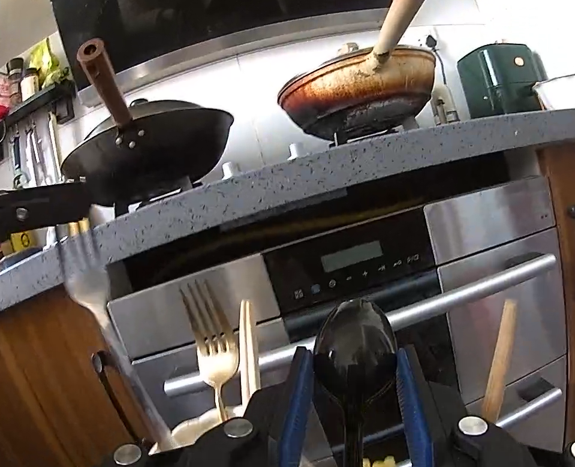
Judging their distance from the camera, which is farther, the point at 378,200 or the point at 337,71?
the point at 337,71

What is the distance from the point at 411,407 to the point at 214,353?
0.141m

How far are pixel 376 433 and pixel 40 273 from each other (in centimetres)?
47.3

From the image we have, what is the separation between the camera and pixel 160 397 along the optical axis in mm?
403

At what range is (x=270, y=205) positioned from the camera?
36.7 cm

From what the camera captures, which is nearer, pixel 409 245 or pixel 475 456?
pixel 475 456

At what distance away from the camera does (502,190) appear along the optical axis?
40.3 cm

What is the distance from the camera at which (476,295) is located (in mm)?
366

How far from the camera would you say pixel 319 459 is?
42.0 cm

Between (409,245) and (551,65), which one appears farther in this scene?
(551,65)

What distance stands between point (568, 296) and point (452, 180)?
0.814 feet

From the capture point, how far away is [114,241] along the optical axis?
363 millimetres

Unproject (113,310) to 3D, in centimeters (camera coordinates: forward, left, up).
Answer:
(39.5, 20.8, -8.4)

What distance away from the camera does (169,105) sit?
57.9cm

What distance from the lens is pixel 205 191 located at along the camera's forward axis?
0.364 meters

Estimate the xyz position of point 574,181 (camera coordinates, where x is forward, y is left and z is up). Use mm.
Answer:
(406, -401, 87)

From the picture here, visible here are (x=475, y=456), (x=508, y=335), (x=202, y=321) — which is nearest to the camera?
(x=475, y=456)

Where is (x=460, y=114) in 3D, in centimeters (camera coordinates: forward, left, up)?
(93.3, -47.8, 35.2)

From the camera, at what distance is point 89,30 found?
75.6 cm

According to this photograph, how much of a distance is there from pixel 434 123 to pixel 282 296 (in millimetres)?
658

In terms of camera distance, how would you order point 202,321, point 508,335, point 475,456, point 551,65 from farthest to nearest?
point 551,65
point 202,321
point 508,335
point 475,456

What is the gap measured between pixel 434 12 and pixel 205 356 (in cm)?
116.2

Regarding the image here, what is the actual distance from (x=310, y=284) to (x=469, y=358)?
23.3 cm
